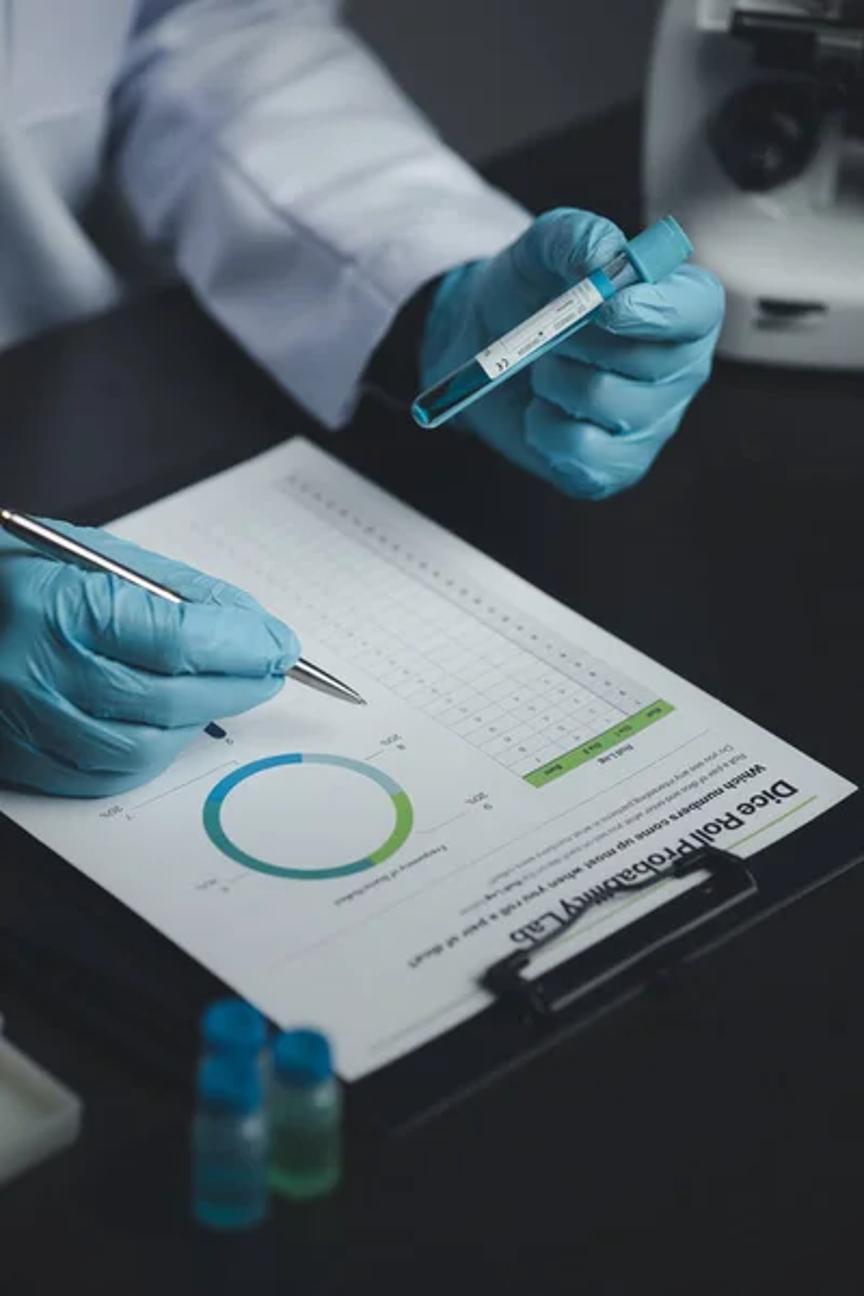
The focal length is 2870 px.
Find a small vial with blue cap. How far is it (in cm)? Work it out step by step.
Pixel: (556, 322)
Edge pixels: (415, 420), (683, 232)
Apparent span = √((683 − 415)² + (420 − 232)²) = 327 px
Physical span ≈ 12.5 cm
Distance = focal length × physical span ÷ apparent span = 2870 × 12.5 ÷ 327 = 109.7 cm
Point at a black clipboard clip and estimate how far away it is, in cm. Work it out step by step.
Pixel: (625, 942)
Edge pixels: (504, 1003), (748, 871)
Apparent span = √((748 − 504)² + (1003 − 871)²) = 277 px
Physical span ≈ 9.6 cm
Distance = focal length × physical span ÷ apparent span = 2870 × 9.6 ÷ 277 = 99.5 cm
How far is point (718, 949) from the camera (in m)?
1.006
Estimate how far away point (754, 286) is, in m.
1.304
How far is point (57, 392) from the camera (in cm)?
126.2
